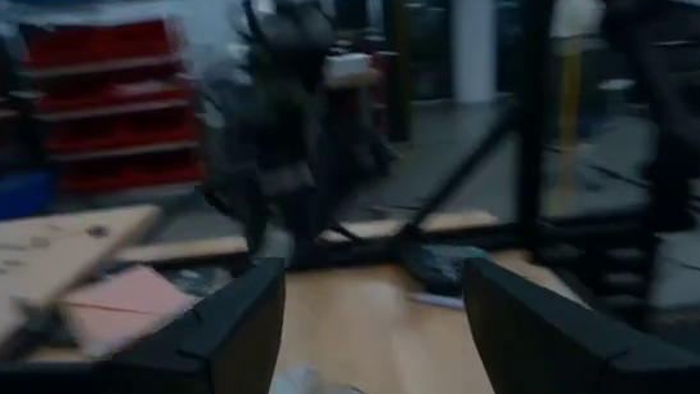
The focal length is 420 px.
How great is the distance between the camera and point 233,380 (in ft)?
0.219

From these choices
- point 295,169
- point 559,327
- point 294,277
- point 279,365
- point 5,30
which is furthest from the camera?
point 5,30

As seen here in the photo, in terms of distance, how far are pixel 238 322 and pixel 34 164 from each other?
11.280 ft

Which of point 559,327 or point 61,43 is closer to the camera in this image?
point 559,327

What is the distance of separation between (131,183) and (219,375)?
10.522 ft

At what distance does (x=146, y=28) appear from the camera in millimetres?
2601

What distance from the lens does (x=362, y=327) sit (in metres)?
0.553

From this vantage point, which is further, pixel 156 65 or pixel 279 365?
pixel 156 65

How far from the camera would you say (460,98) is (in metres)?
4.275

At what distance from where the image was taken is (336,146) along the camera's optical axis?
381mm

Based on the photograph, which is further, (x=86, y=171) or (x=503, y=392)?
(x=86, y=171)

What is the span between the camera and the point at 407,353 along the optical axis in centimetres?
49.7

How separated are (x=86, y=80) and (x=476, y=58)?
3396 millimetres

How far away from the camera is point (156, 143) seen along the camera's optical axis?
9.220ft

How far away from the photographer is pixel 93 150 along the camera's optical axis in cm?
279.1

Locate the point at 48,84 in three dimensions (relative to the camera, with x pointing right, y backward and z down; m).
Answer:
(-1.956, -2.643, -0.730)

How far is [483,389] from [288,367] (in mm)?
219

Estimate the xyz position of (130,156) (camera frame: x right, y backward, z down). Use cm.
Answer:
(-151.9, -284.3, -28.0)

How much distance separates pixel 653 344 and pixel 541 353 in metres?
0.018

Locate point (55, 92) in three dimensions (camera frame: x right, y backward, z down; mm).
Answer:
(-1916, -2658, -683)

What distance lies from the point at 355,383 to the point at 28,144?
3.186 metres

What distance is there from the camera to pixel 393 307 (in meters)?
0.595

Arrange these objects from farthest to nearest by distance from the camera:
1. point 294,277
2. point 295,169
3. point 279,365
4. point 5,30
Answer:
point 5,30, point 294,277, point 279,365, point 295,169
